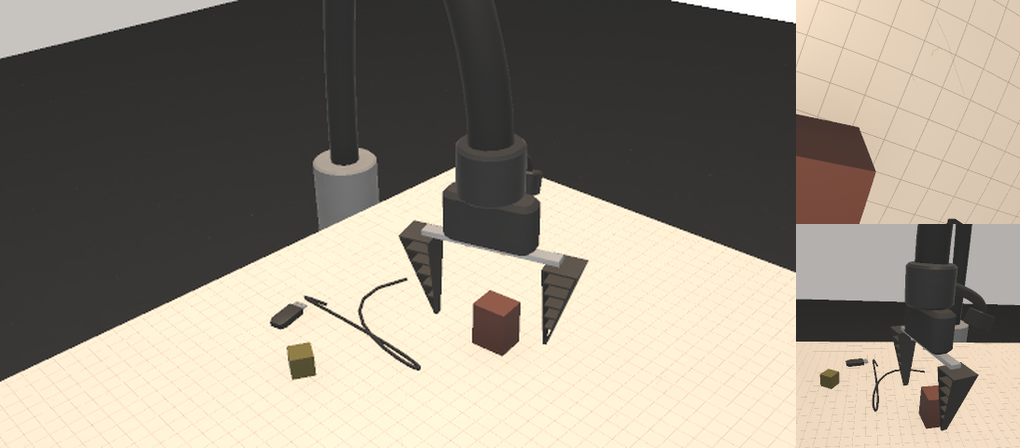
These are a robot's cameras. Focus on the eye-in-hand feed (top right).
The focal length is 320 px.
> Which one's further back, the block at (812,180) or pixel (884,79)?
pixel (884,79)
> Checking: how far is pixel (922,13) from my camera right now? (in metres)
roughly 0.140 metres
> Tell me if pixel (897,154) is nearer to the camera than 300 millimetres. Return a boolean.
true
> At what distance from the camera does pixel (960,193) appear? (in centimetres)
roughly 16.9 centimetres
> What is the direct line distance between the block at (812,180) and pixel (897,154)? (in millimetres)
roughly 62 millimetres
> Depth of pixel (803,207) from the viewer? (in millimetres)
roughly 97 millimetres
